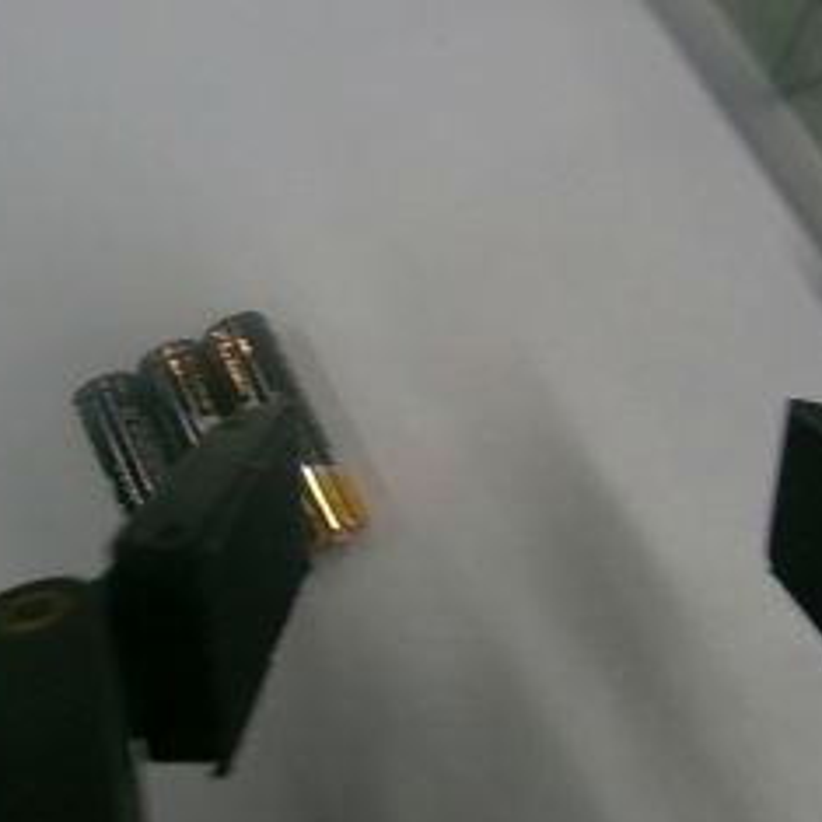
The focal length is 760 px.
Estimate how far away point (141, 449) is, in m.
0.15
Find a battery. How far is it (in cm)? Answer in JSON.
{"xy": [110, 400], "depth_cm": 14.8}
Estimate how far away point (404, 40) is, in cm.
17.8
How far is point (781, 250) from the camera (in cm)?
16.4
